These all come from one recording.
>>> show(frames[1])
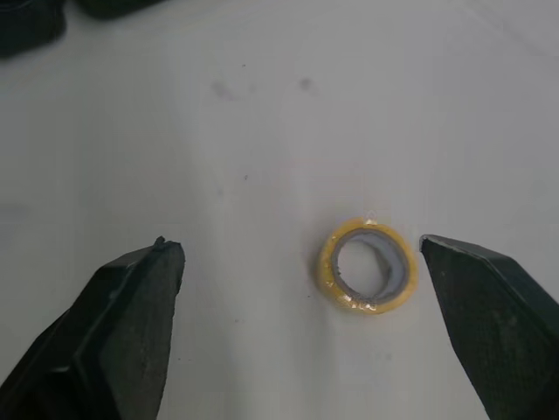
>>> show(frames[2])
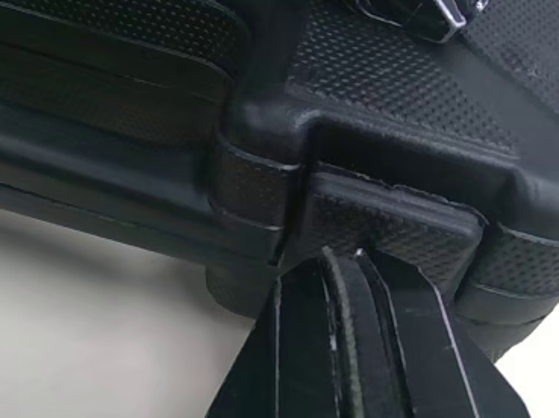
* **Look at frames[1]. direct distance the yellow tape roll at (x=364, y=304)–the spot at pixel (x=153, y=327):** 10.7 cm
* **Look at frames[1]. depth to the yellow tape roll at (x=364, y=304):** 15.7 cm
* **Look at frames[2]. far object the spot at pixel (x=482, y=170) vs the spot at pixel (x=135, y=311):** the spot at pixel (x=135, y=311)
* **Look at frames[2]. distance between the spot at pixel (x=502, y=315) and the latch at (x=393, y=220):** 3.2 cm
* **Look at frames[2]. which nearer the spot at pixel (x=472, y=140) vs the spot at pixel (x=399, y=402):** the spot at pixel (x=399, y=402)
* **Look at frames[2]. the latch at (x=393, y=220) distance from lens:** 9.6 cm
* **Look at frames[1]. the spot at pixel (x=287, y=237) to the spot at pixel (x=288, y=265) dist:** 1.5 cm
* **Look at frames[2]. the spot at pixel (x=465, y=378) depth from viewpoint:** 6.2 cm
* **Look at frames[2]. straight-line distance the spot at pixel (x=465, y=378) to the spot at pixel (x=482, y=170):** 4.2 cm
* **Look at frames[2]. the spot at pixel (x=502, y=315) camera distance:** 10.9 cm
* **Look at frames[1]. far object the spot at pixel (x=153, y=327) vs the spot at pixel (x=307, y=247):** the spot at pixel (x=307, y=247)
